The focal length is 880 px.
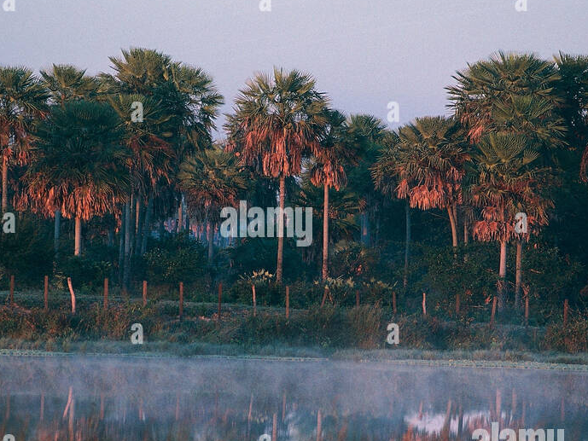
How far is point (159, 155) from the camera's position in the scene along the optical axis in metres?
48.8

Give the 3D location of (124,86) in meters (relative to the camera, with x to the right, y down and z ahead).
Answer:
(-9.82, -7.73, 51.09)

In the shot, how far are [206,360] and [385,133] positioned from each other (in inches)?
1241

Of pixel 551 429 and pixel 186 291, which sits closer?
pixel 551 429

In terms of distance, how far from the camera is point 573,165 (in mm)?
47693

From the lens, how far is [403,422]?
1312cm

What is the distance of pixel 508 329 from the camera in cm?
3112

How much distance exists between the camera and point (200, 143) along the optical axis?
52166 millimetres

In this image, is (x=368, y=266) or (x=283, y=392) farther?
(x=368, y=266)

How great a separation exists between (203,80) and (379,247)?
1467 centimetres

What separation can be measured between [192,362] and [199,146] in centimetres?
2993

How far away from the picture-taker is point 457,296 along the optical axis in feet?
119

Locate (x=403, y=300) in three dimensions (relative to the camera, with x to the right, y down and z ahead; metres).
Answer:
(4.94, 3.64, 39.98)

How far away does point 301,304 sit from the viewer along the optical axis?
37.3 meters

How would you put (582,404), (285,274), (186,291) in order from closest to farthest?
1. (582,404)
2. (186,291)
3. (285,274)

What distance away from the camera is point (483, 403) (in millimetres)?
16098

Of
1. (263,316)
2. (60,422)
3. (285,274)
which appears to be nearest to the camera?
(60,422)

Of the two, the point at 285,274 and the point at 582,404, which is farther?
the point at 285,274

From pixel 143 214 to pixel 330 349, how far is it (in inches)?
1234

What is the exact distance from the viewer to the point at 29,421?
1151 cm

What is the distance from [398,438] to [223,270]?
39806 millimetres

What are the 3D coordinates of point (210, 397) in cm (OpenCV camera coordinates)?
(-149, 315, 1550)

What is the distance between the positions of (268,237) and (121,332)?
25165 mm
